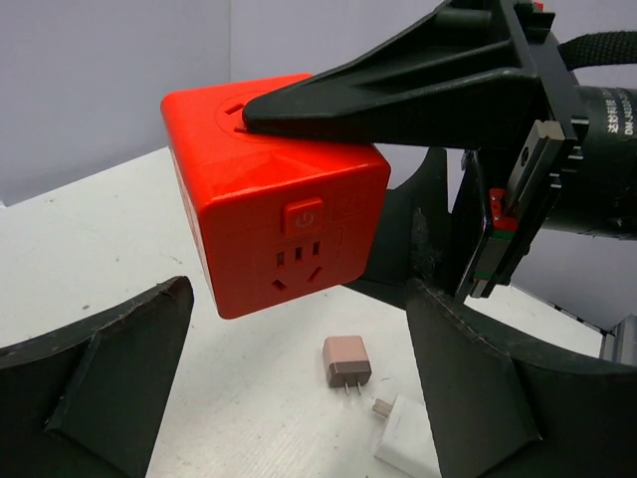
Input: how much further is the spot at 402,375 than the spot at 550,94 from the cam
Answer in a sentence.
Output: The distance from the camera to the spot at 402,375 exceeds that to the spot at 550,94 by 290 millimeters.
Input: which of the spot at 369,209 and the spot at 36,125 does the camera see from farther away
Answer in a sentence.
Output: Between the spot at 369,209 and the spot at 36,125, the object deeper in the scene is the spot at 36,125.
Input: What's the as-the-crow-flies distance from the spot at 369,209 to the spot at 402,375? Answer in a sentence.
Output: A string stretched from the spot at 369,209 to the spot at 402,375 would measure 331 millimeters.
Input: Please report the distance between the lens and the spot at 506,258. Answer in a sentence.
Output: In this image, the depth of the spot at 506,258 is roughly 141 millimeters.
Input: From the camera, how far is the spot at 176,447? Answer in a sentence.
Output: The scene depth at the spot at 176,447 is 330 millimeters.
